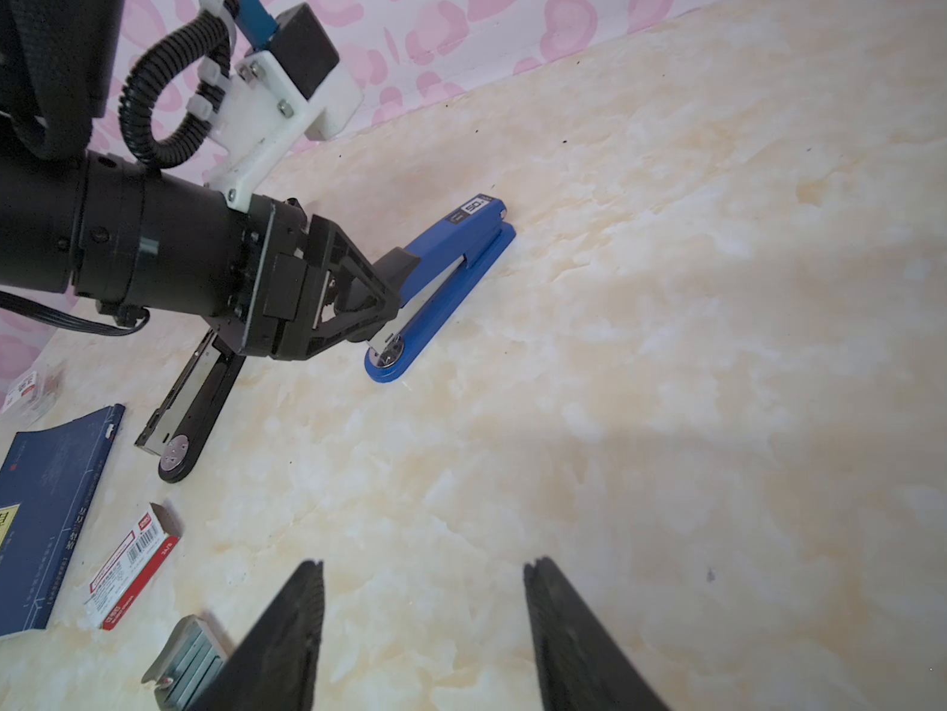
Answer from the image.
Suppose the lens faces north horizontally: is the white-and-red box at (131,567) more to the east or west of the image centre?
Answer:
west
From the camera's view, which side of the blue book, right or left, is nearer to the gripper?
Answer:
right
Which border of the frame, right or left, lies nearest the blue book?
Answer:
left
